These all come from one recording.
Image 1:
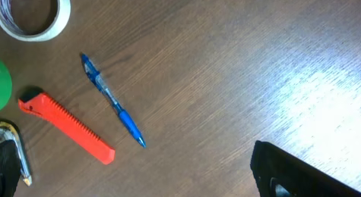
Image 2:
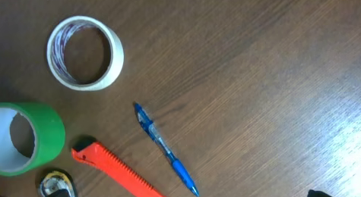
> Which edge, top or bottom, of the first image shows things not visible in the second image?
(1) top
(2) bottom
(2) bottom
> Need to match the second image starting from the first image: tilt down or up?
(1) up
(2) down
(1) up
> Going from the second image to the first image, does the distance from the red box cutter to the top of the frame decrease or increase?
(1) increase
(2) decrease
(2) decrease
